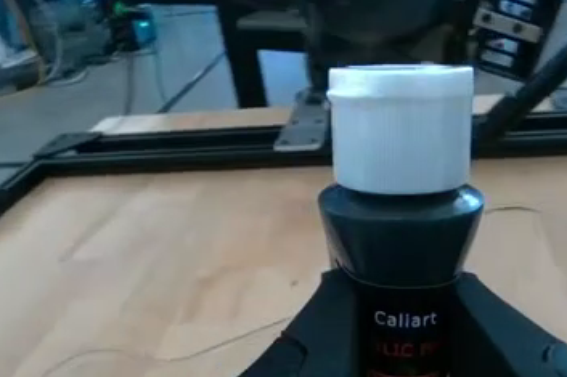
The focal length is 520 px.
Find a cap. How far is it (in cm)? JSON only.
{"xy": [402, 105], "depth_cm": 8.2}
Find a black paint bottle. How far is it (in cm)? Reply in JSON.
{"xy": [402, 204], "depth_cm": 8.6}
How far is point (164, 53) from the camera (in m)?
4.456
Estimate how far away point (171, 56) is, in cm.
433.2
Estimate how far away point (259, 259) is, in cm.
42.6
